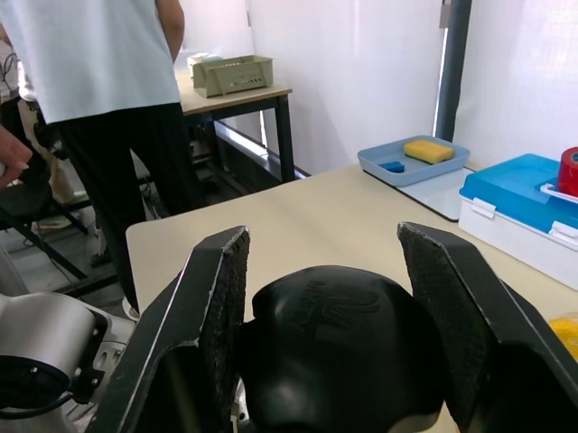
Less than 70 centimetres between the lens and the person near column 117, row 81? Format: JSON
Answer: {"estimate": false}
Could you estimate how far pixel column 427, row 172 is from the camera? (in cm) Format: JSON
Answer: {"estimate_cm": 76.6}
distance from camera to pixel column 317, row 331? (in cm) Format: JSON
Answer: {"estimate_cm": 7.1}
